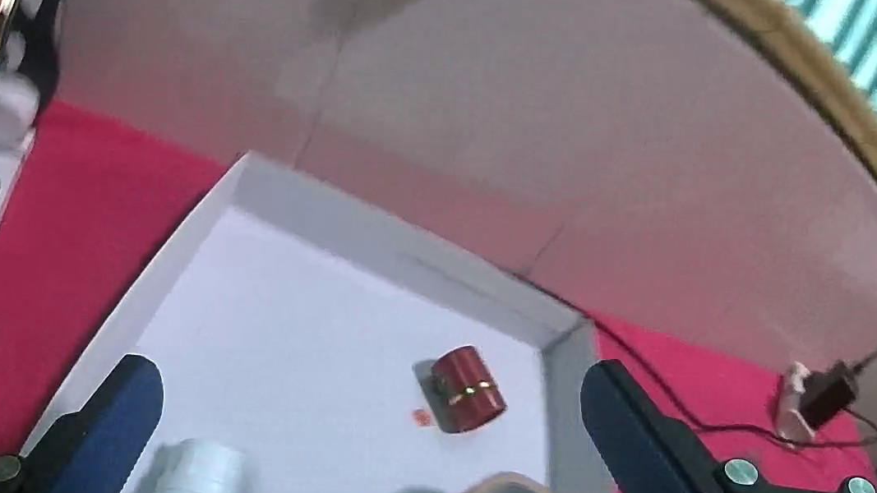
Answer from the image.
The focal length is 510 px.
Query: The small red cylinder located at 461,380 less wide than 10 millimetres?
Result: no
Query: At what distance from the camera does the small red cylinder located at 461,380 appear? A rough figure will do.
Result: 260 millimetres
